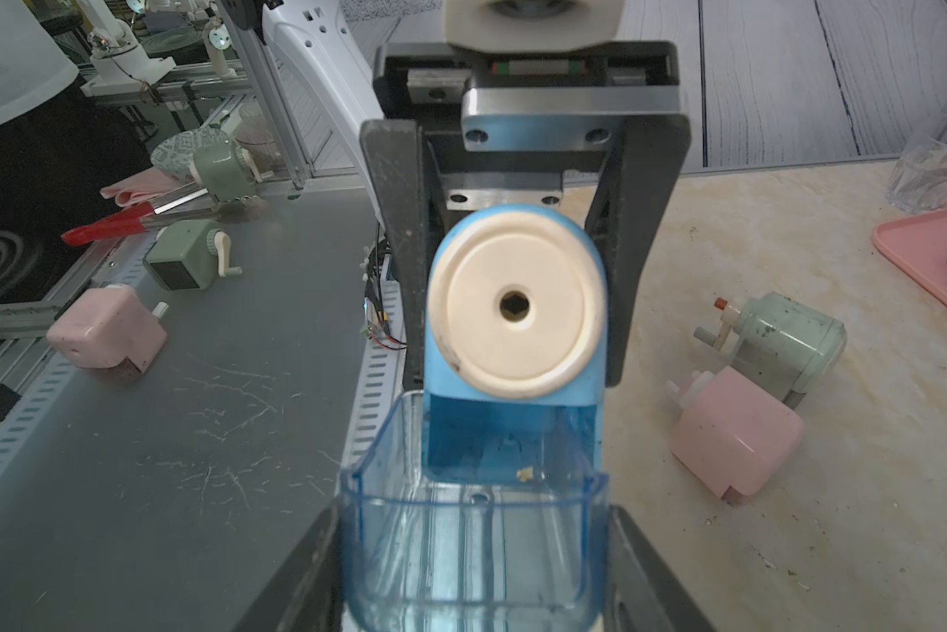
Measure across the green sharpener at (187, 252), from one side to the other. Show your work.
Physical size ≈ 8.7 cm
Opposite edges: (175, 223), (202, 288)
Apparent size = sqrt((202 - 175)^2 + (288 - 223)^2) = 70 px
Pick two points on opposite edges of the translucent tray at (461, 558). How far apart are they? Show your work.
Physical size ≈ 5.2 cm
Opposite edges: (341, 511), (607, 511)
Apparent size = 607 - 341 = 266 px
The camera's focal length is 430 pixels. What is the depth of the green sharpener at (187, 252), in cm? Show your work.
Depth = focal length * physical size / apparent size = 430 * 8.7 / 70 = 53.4 cm
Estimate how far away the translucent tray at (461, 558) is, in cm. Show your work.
Depth = focal length * physical size / apparent size = 430 * 5.2 / 266 = 8.4 cm
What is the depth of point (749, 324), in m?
0.357
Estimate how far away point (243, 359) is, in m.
0.468
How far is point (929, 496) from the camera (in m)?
0.326
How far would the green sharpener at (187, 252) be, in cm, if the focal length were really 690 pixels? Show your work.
Depth = focal length * physical size / apparent size = 690 * 8.7 / 70 = 85.8 cm
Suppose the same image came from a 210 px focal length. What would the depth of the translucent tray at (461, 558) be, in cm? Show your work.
Depth = focal length * physical size / apparent size = 210 * 5.2 / 266 = 4.1 cm
